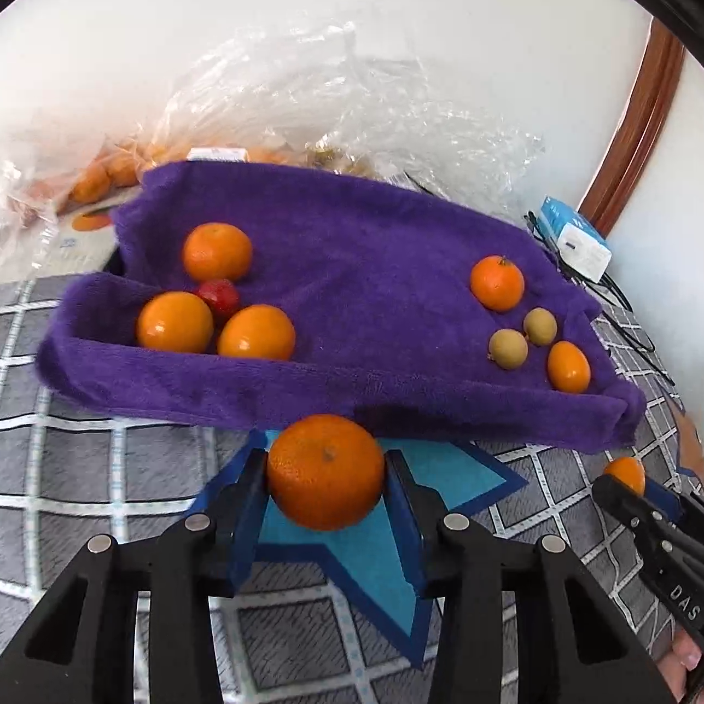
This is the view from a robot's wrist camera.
> If the purple towel at x=368, y=265 stays put, does the orange at x=323, y=463 need a nudge closer to the camera or farther from the camera to meet it?
(a) closer
(b) farther
(b)
> Imagine someone sliding the purple towel at x=368, y=265 over to the small red fruit at x=220, y=295. Right or left, in the image?
(a) left
(b) right
(a)
> in the photo, does the purple towel at x=368, y=265 have to go down or up to get to the orange at x=323, y=463?
(a) down
(b) up
(a)
> Hey, can you tell me if the orange at x=323, y=463 is wider than 3 inches?
(a) No
(b) Yes
(a)
> Looking from the orange at x=323, y=463 in the image, is the small red fruit at x=220, y=295 up or down?
(a) up
(b) down
(a)
> For the orange at x=323, y=463 to reach the small red fruit at x=220, y=295, which depth direction relative to the camera is needed: farther or closer?
(a) farther
(b) closer
(a)
